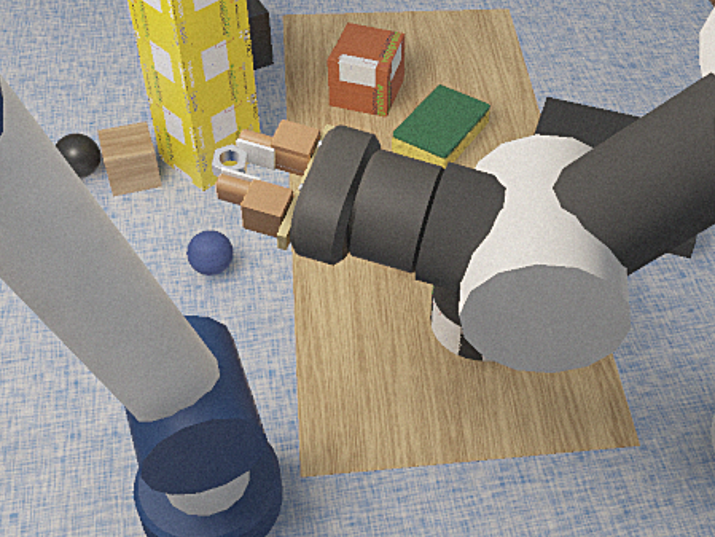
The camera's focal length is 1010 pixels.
straight-line distance the box at (193,53) to the ball at (80,153)	16.8 cm
depth reading for the ball at (80,153)	96.8 cm
the box at (193,53) depth (from camera)	87.4 cm
viewer distance to the point at (164,499)	73.0 cm
